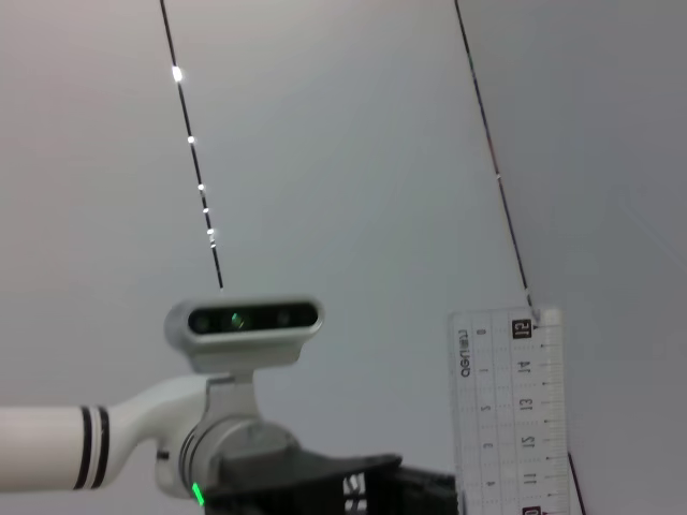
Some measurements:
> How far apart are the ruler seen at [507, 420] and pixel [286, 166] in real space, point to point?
Roughly 44.4 cm in a straight line.
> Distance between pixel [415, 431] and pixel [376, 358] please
About 10.7 cm.
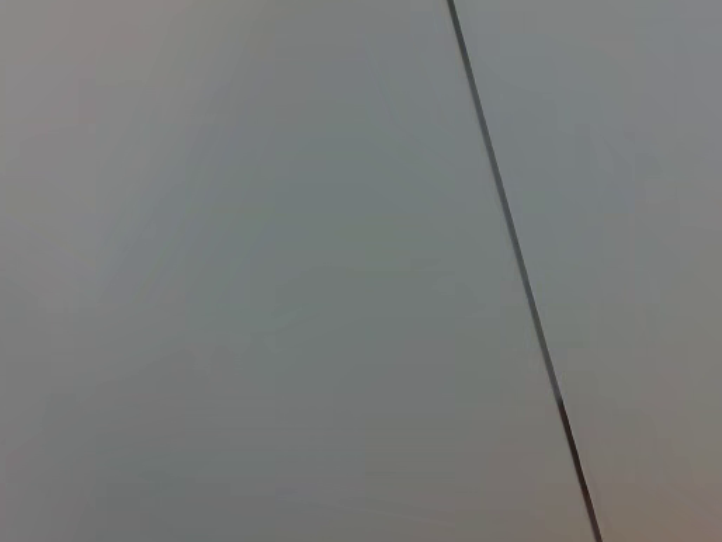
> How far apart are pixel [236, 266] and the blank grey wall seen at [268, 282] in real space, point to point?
Roughly 2.1 cm in a straight line.
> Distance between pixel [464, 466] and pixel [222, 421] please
About 12.9 cm.
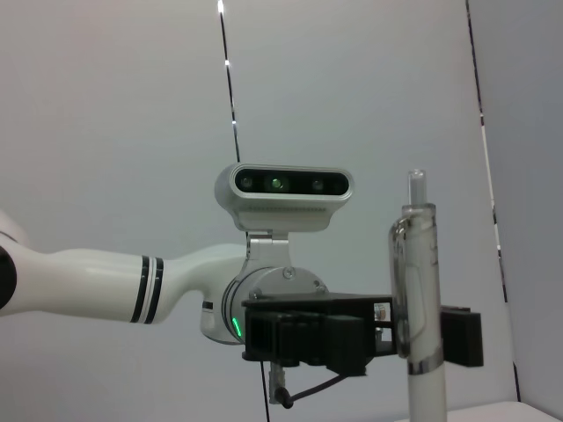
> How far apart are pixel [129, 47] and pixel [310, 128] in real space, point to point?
Roughly 30.2 cm in a straight line.
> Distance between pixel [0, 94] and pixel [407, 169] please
About 62.1 cm.
